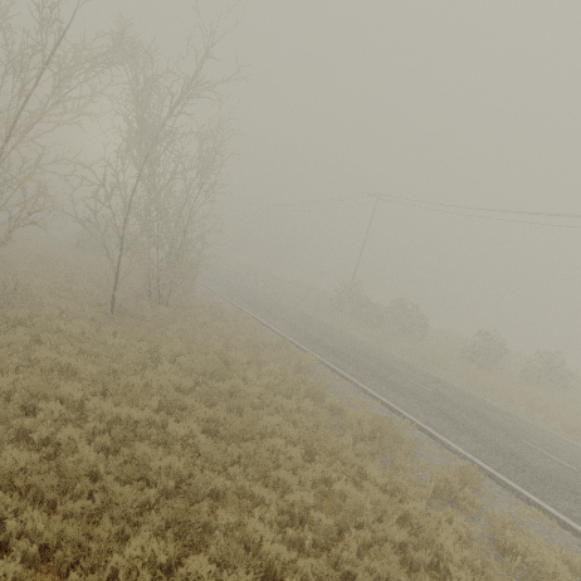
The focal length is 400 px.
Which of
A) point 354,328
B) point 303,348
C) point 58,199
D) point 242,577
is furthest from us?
point 58,199

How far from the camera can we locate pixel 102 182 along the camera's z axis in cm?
1578

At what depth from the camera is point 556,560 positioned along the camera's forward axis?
23.8 feet

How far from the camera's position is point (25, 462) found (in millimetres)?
6169

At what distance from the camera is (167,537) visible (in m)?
5.67

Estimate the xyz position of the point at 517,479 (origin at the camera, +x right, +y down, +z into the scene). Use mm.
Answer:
(6162, 5189, 11106)

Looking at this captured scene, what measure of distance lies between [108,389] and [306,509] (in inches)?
226

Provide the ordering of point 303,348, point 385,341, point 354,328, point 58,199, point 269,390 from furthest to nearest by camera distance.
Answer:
1. point 58,199
2. point 354,328
3. point 385,341
4. point 303,348
5. point 269,390

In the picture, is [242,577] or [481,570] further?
[481,570]

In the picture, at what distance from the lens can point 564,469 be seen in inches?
493

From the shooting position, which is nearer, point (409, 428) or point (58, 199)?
point (409, 428)

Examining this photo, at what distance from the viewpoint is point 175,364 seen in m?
13.3

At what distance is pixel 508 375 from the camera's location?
28520 millimetres

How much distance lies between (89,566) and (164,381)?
6343mm

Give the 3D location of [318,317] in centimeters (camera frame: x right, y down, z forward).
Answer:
(232, 237, 3388)

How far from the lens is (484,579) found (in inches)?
279

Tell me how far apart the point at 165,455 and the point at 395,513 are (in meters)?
4.59

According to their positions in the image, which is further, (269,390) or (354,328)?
(354,328)

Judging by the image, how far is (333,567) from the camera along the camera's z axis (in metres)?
6.56

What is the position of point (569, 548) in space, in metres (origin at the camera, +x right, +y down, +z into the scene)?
(5.92, 5.53, 8.70)

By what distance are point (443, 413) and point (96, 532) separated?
1305cm

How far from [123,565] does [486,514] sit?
7.74 m

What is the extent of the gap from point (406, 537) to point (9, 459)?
22.8 ft
